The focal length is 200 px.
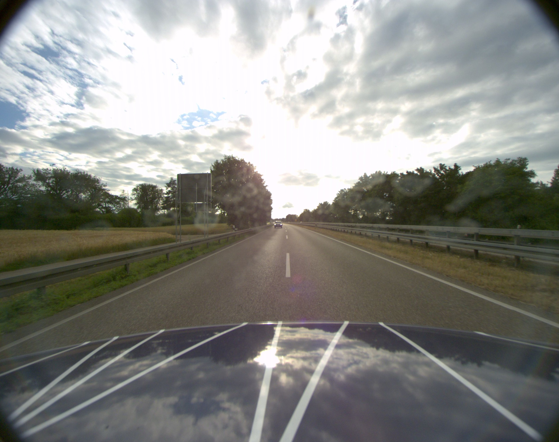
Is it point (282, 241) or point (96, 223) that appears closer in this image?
point (282, 241)

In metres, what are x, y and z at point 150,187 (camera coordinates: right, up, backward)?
(-46.58, 12.73, -70.50)

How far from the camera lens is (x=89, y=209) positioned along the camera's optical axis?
36.7 meters

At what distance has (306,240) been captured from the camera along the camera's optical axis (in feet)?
52.1

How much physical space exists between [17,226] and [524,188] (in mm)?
63492

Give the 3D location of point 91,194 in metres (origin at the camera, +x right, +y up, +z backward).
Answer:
(-35.04, 5.24, -36.30)

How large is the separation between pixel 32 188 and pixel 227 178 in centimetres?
3424

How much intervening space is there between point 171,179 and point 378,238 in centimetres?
6716

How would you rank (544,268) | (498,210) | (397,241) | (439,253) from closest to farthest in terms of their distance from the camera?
(544,268), (439,253), (397,241), (498,210)

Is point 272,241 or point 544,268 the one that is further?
point 272,241

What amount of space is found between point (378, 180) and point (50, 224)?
188 ft

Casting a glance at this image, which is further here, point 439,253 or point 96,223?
point 96,223

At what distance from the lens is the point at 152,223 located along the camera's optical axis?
49381 mm

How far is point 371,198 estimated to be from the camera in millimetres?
39551

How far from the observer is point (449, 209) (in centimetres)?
2532

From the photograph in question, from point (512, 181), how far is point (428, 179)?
28.5 feet

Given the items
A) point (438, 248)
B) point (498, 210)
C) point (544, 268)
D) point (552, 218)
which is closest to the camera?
point (544, 268)

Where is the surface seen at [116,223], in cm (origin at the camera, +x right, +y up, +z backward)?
(-3218, -10, -3838)

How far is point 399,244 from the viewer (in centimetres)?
1290

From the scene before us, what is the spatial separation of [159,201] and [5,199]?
4505 cm

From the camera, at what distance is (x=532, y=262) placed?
5.52 meters

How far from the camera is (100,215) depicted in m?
35.8

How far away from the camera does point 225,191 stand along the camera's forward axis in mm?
26553
